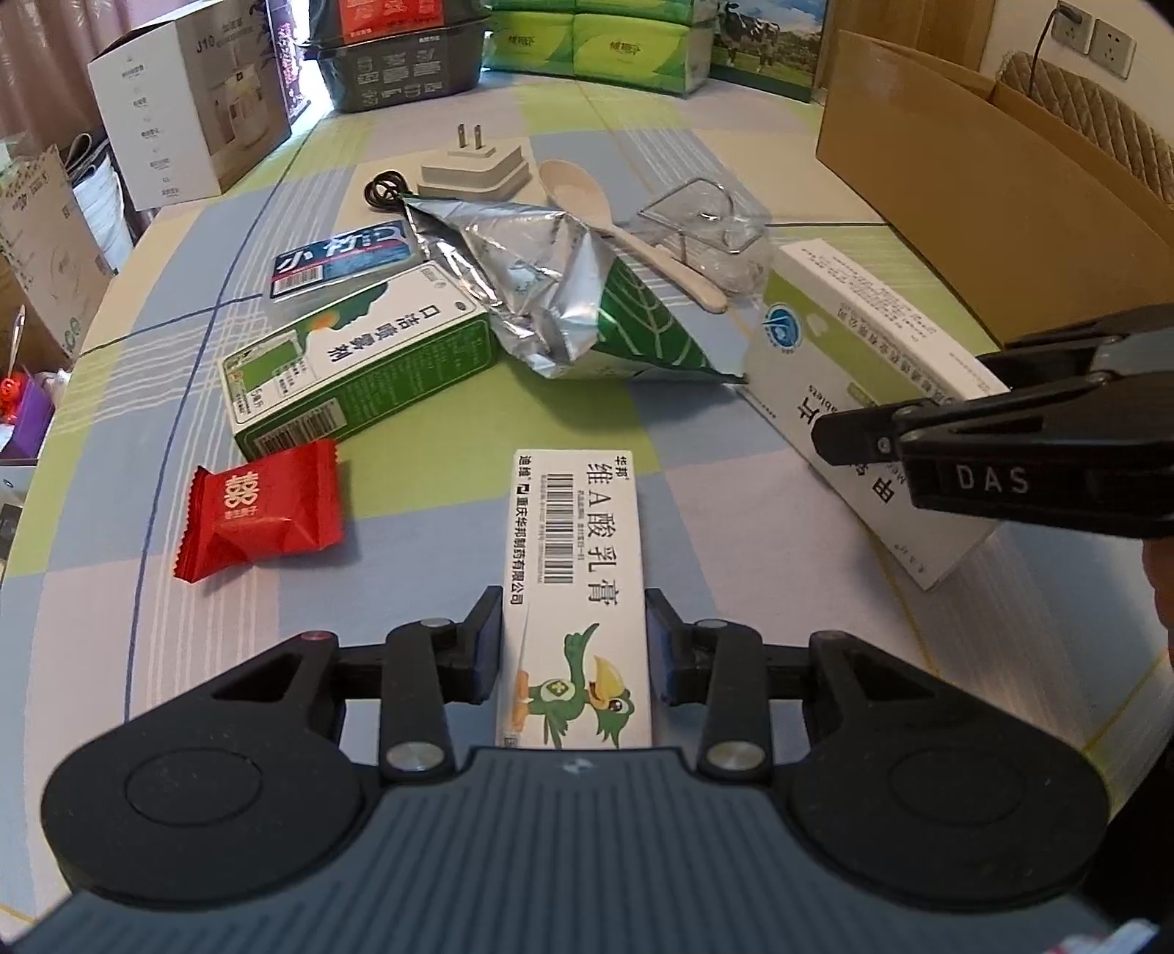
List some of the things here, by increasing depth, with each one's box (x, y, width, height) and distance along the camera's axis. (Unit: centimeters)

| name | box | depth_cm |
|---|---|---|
| red candy packet | [174, 440, 169, 143] | 17.1 |
| green white spray box | [745, 239, 262, 350] | 17.3 |
| green white spray box | [220, 264, 277, 195] | 20.0 |
| silver green foil bag | [402, 195, 339, 187] | 20.4 |
| blue small packet | [269, 216, 151, 102] | 23.9 |
| white power adapter | [417, 124, 114, 77] | 30.4 |
| clear plastic packaging | [628, 177, 144, 119] | 31.3 |
| wooden spoon | [538, 159, 190, 154] | 31.6 |
| black plastic container | [305, 17, 182, 95] | 43.9 |
| green tissue pack | [574, 14, 140, 80] | 44.4 |
| green tissue pack | [485, 10, 89, 66] | 48.5 |

